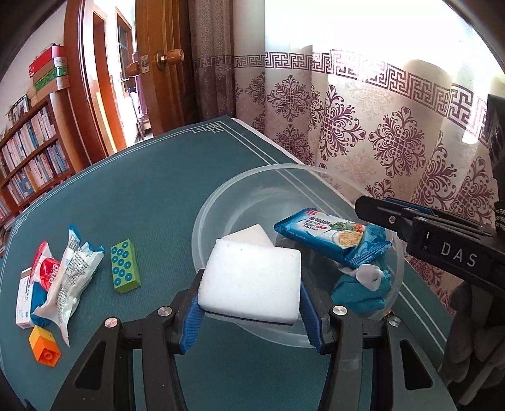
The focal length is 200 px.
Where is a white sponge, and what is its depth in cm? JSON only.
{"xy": [249, 281], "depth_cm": 9.6}
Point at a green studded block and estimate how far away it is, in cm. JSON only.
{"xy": [125, 270], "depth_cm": 17.2}
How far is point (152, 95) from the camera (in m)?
0.404
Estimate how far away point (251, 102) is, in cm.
62.7
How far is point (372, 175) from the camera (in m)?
0.339
